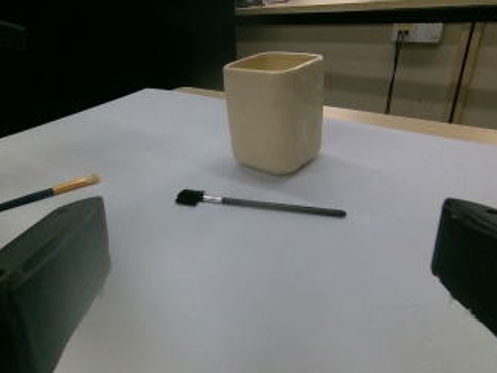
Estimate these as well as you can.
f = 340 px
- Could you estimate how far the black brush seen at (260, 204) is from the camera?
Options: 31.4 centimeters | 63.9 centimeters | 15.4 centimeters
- 31.4 centimeters
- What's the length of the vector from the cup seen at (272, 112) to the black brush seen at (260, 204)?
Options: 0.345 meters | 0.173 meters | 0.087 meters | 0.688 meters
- 0.087 meters
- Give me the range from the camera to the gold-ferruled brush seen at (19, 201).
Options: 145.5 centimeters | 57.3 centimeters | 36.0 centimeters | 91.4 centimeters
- 36.0 centimeters
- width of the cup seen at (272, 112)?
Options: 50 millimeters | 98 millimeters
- 98 millimeters
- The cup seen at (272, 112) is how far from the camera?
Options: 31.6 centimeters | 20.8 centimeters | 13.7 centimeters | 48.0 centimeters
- 31.6 centimeters
